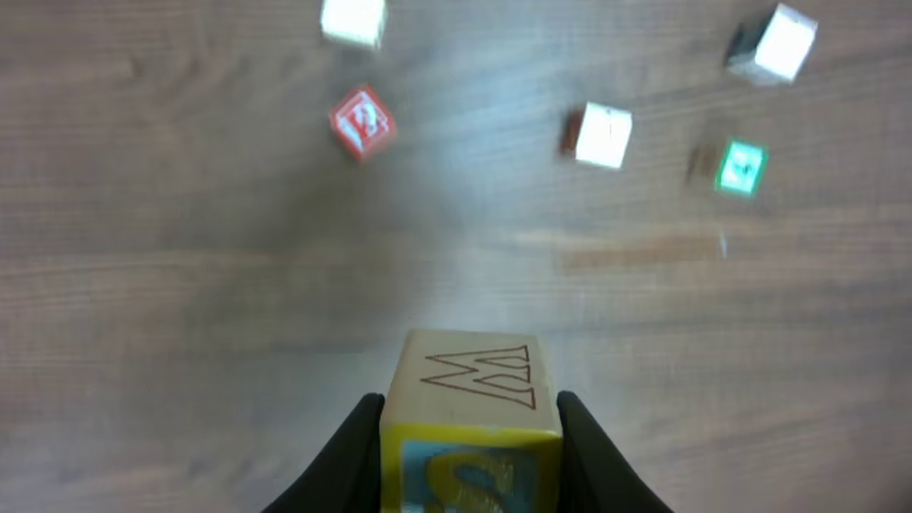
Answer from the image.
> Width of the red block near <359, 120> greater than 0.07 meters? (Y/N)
N.
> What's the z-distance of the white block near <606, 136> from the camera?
0.284 meters.
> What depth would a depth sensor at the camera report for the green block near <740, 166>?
0.294 meters.
